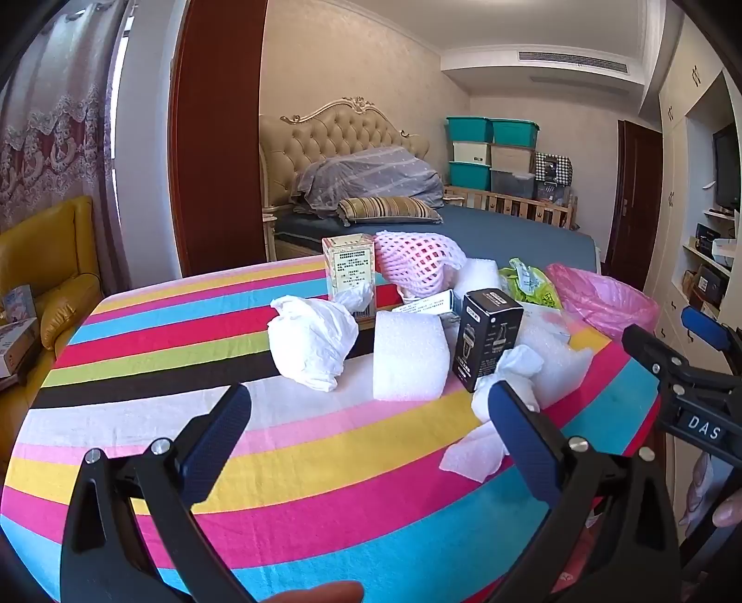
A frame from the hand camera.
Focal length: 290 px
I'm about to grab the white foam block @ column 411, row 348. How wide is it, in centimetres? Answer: 6.1
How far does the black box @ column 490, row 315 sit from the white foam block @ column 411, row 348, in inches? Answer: 2.7
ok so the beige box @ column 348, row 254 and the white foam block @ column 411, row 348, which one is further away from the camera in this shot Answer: beige box
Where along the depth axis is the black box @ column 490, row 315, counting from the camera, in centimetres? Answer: 20.5
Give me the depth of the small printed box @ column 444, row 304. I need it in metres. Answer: 0.269
